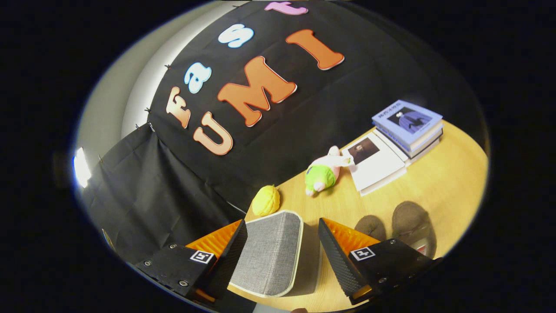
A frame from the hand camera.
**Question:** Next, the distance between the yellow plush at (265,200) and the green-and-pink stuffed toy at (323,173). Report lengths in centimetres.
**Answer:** ~31.5 cm

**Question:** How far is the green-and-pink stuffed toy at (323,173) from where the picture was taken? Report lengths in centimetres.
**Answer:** ~45.6 cm

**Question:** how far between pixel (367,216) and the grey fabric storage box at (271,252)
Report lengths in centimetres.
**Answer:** ~26.5 cm

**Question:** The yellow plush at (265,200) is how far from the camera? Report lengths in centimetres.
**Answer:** ~62.5 cm

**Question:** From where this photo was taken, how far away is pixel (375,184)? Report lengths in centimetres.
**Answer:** ~34.7 cm

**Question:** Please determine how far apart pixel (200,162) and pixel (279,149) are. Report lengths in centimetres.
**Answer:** ~66.5 cm

